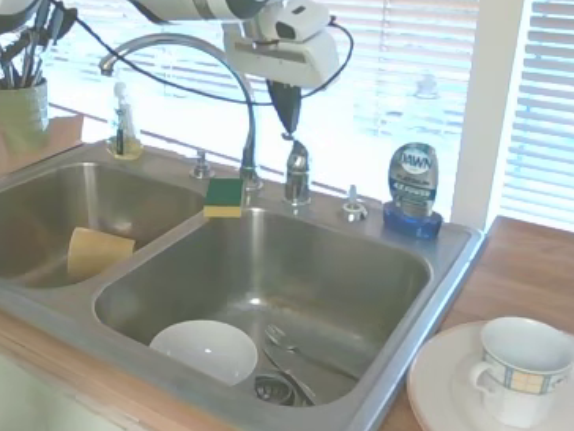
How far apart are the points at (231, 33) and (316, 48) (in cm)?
16.2
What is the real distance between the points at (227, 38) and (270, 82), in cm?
9.3
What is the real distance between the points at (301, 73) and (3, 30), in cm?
50.3
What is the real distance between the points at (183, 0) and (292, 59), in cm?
18.2
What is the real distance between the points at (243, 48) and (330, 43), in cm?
15.0
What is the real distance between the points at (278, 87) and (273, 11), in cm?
13.3
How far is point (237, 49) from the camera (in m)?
0.93
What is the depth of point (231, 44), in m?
0.93
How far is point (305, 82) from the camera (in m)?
0.85
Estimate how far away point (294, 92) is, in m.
0.91
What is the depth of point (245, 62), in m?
0.93
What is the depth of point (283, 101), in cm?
92.4
